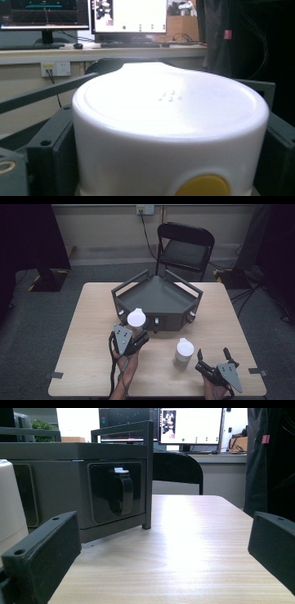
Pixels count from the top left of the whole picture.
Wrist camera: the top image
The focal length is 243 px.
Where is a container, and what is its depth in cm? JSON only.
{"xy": [168, 135], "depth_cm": 5.8}
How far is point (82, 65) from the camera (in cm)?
155.0
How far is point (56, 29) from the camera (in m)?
1.77
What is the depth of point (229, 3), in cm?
142.8
